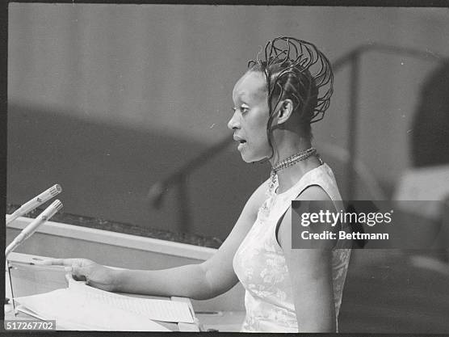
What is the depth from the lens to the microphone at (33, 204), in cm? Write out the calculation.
Edges: (5, 221), (61, 186)
Actual size across the view ≈ 27.3 cm
Apparent size = √((61 − 5)² + (221 − 186)²) = 66 px
Focal length ≈ 1550 px
Distance = focal length × actual size / apparent size = 1550 × 27.3 / 66 = 641.1 cm
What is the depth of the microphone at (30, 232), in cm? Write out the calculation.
Edges: (4, 252), (61, 201)
Actual size across the view ≈ 31.1 cm
Apparent size = √((61 − 4)² + (252 − 201)²) = 76 px
Distance = focal length × actual size / apparent size = 1550 × 31.1 / 76 = 634.3 cm
